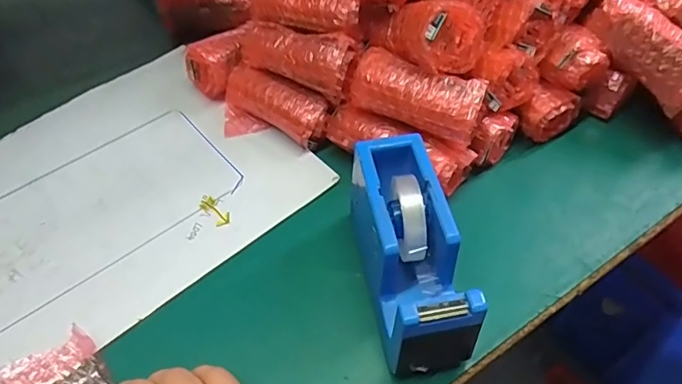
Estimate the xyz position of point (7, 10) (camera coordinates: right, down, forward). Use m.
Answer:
(-0.410, -0.223, 0.597)

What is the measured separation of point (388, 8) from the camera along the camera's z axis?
1.253ft

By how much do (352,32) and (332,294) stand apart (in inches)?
8.09

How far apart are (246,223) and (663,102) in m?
0.336

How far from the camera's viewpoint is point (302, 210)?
0.375m

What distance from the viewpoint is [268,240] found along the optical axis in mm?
360

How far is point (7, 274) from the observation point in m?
0.344

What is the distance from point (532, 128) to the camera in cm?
39.1

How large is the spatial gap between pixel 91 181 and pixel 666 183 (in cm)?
45.7

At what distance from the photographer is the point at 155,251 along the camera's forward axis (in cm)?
35.6

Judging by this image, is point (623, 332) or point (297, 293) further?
point (623, 332)

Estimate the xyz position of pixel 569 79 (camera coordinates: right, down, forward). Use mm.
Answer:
(178, -88, 379)

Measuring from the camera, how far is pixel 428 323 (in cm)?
23.9

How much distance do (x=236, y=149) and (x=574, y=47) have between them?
28.2cm

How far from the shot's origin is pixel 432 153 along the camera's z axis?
0.352m

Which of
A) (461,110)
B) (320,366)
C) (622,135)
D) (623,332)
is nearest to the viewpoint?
(320,366)

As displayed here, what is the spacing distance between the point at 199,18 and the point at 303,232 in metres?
0.284

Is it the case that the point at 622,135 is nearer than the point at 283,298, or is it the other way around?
the point at 283,298

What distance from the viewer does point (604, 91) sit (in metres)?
0.408

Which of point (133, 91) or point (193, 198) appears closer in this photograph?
point (193, 198)

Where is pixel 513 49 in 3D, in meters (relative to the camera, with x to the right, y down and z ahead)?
(0.129, -0.107, 0.364)

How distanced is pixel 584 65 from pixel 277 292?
0.287m

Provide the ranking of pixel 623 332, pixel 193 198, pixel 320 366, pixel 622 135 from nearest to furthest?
1. pixel 320 366
2. pixel 193 198
3. pixel 622 135
4. pixel 623 332
